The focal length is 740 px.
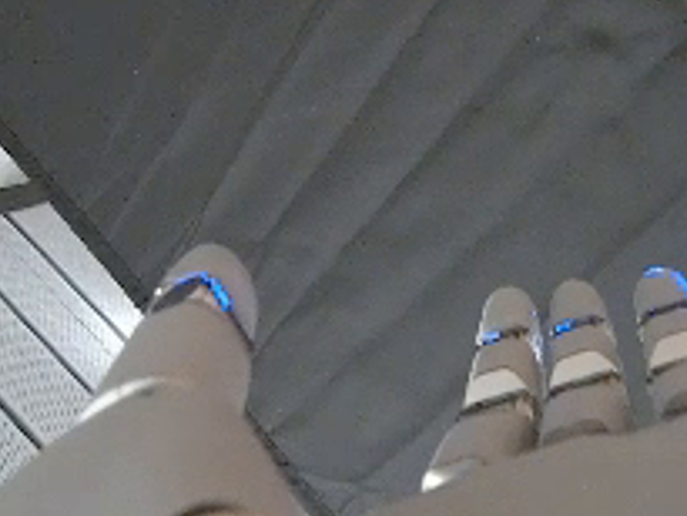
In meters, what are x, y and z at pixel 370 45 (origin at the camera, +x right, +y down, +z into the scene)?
(0.030, -0.206, 0.776)

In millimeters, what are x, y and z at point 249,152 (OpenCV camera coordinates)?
(-108, -115, 880)

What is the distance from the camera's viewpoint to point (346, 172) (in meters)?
0.83

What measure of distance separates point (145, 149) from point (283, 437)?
1.243 feet

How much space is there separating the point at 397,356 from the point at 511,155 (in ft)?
0.83

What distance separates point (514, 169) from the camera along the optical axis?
73.7 centimetres

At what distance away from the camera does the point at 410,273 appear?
2.690 ft

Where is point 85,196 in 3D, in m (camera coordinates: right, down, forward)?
(-0.349, -0.078, 1.026)

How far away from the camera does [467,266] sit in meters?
0.79

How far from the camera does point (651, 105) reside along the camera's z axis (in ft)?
2.16

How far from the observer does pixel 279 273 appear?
902 mm

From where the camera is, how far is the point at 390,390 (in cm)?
86.2

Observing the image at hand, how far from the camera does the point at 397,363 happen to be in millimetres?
851

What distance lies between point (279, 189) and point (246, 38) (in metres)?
0.16

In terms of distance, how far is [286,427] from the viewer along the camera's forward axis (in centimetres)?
94.4
